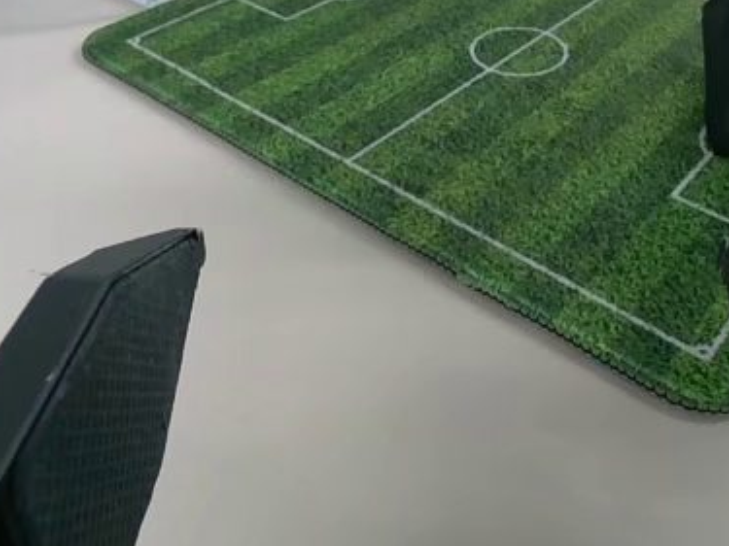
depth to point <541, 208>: 8 in
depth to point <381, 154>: 9 in
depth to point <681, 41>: 10 in
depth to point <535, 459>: 6 in
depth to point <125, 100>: 10 in
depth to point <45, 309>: 3 in
